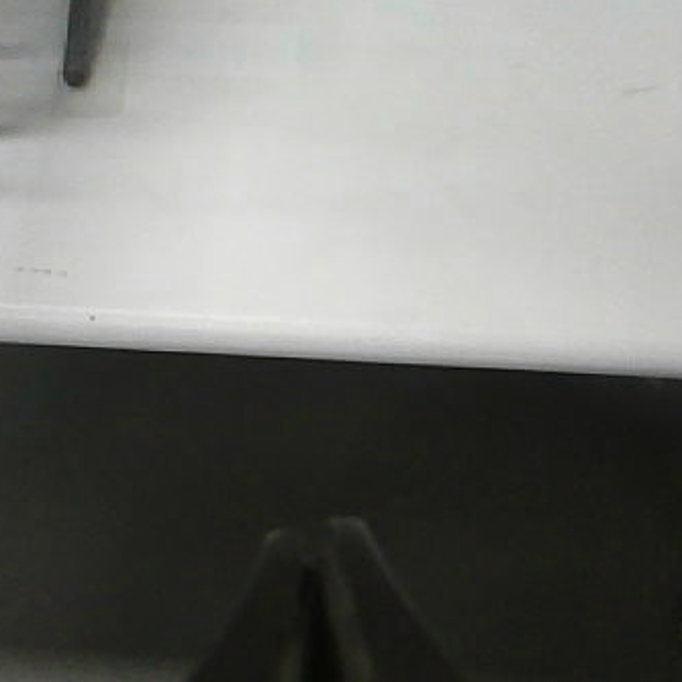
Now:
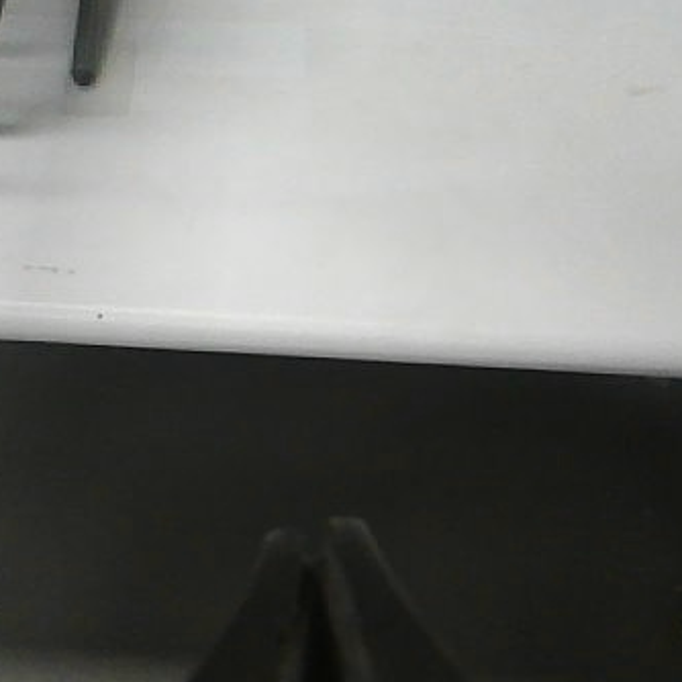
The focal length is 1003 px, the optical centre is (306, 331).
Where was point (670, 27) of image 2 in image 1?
[664, 26]
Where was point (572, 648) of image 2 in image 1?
[570, 647]
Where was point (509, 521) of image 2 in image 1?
[506, 520]
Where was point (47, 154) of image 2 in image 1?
[39, 155]
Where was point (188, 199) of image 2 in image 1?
[181, 200]
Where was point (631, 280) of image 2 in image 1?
[626, 281]
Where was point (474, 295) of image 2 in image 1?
[468, 296]
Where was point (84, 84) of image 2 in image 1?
[76, 85]
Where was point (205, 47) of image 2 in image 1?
[197, 48]
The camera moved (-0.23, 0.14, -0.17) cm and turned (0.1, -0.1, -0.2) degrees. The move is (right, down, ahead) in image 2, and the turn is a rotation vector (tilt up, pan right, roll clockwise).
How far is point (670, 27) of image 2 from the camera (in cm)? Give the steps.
Same point in image 1: (664, 26)
Lens distortion: small
Corrected for the turn = (664, 26) rotated by (-0.1, 0.1, 0.2) degrees = (667, 29)
Shift in x = 667 - 670 = -3 px, too small to triangulate
Depth by eye ≈ 45.3 cm
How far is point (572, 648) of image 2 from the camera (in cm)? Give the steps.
Same point in image 1: (570, 647)
Lens distortion: small
Corrected for the turn = (570, 647) rotated by (-0.1, 0.1, 0.2) degrees = (571, 650)
Shift in y = 650 - 648 = 2 px, too small to triangulate
Depth by eye ≈ 104.1 cm
